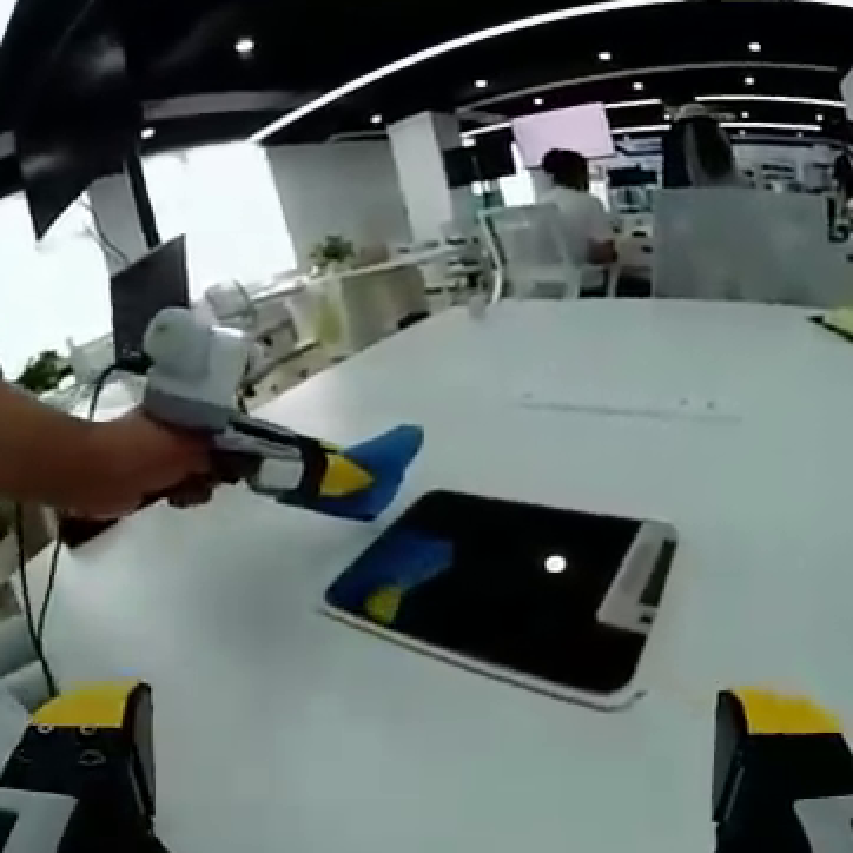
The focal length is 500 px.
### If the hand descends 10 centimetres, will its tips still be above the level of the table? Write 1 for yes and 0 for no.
1.

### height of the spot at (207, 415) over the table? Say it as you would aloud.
Sixteen centimetres.

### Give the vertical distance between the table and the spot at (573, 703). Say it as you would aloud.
Zero centimetres.

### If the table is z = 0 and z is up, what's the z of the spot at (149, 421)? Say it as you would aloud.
Seventeen centimetres.

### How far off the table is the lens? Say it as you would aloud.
Twenty-four centimetres.

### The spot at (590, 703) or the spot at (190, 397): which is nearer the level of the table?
The spot at (590, 703).

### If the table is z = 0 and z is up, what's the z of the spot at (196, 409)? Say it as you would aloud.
Seventeen centimetres.

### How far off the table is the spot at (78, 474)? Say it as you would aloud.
Sixteen centimetres.

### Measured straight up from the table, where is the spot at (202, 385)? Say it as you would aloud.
Eighteen centimetres.

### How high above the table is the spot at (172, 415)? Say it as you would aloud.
Seventeen centimetres.

